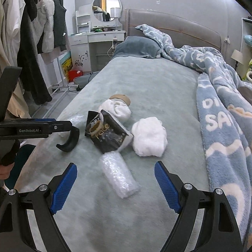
Question: How much larger is the depth of the pillow seen at x=135, y=46 than that of the dark teal bin seen at x=23, y=155 in centimetres?
Answer: The gap is 46.5 cm.

Question: Looking at this photo, is the bubble-wrap roll seen at x=118, y=174 or the cardboard tube seen at x=120, y=98 farther from where the picture was taken?
Answer: The cardboard tube, I'd say.

Question: How far is the packet seen at x=107, y=134 from where the picture was taken in centimetres?
Answer: 18.5 cm from the camera.

Question: In the actual world, the packet seen at x=107, y=134 is how far from the pillow seen at x=135, y=46 in centimetres?
Answer: I get 93.8 cm.

Question: Can you tell how far the point at x=102, y=115 is from the camera in centimetres?
Answer: 19.6 cm, roughly.

